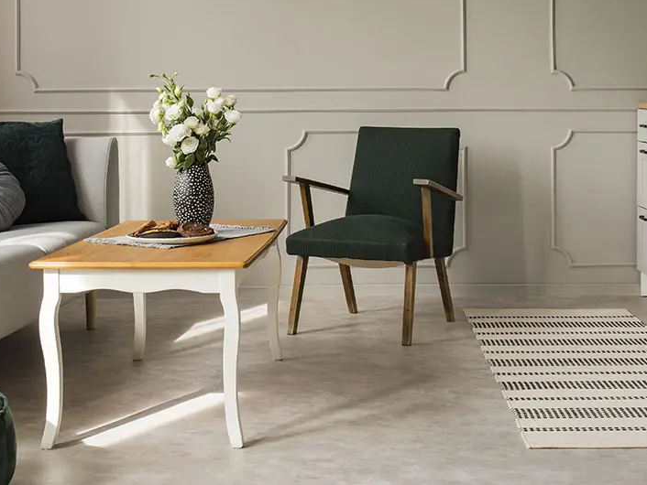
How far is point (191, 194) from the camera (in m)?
3.285
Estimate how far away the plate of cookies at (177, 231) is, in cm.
310.7
